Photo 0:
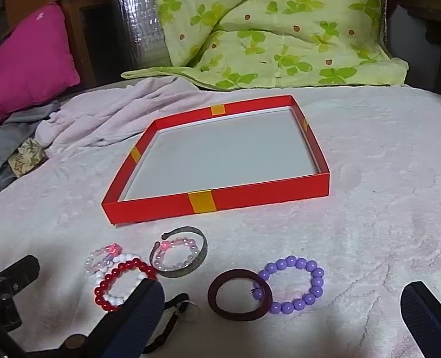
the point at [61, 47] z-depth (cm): 76
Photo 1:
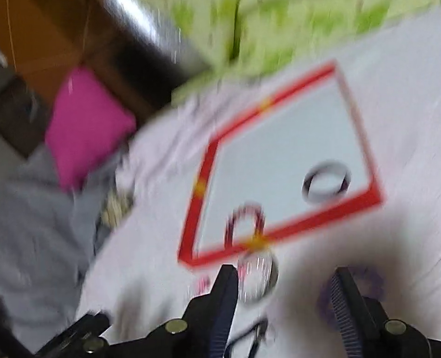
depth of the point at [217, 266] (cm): 35
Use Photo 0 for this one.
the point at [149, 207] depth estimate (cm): 32
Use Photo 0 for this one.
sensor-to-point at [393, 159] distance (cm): 33
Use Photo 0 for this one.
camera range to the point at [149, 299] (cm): 10
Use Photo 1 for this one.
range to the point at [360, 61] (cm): 43
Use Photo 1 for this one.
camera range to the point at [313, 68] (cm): 53
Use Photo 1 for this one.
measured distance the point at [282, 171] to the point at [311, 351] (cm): 23
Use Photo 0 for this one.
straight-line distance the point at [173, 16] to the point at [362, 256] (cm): 94
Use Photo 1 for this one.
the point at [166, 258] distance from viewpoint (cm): 45
